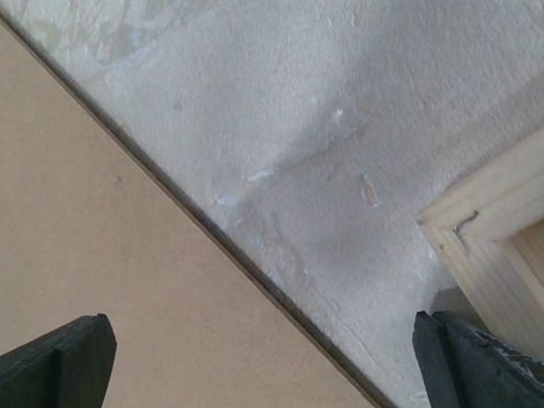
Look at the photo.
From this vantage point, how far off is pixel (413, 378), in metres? 0.159 metres
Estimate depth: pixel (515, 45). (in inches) 4.7 inches
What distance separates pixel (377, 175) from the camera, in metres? 0.148 metres
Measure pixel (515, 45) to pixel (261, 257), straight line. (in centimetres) 9.9 centimetres
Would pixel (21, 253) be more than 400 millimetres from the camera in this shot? No
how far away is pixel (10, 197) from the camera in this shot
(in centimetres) 25.5 centimetres
